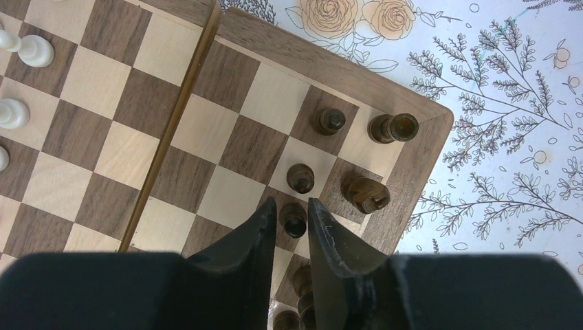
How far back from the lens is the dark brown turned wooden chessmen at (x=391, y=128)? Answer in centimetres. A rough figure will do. About 14cm.
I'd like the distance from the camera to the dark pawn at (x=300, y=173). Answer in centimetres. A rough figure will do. 15cm, roughly.
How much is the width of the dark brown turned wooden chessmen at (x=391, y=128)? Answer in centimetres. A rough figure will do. 1cm or so.
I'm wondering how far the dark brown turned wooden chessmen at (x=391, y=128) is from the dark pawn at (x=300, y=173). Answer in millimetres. Just about 49mm.
